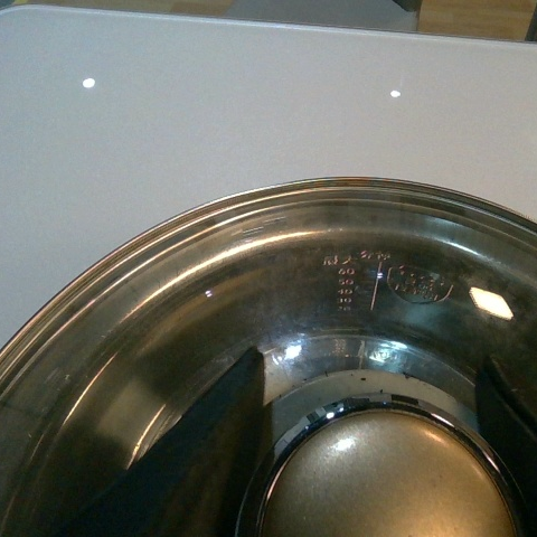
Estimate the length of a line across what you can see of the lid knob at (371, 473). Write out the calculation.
Physical size ≈ 3.7 cm
Opposite edges: (281, 473), (490, 473)
Size in pixels = 490 - 281 = 209 px
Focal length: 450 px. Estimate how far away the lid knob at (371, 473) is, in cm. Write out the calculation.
Distance from the camera = focal length × physical size / size in pixels = 450 × 3.7 / 209 = 8.0 cm
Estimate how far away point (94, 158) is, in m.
0.392
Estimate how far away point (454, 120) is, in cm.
42.8
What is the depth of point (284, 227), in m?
0.173
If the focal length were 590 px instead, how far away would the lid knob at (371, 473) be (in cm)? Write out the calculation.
Distance from the camera = focal length × physical size / size in pixels = 590 × 3.7 / 209 = 10.4 cm
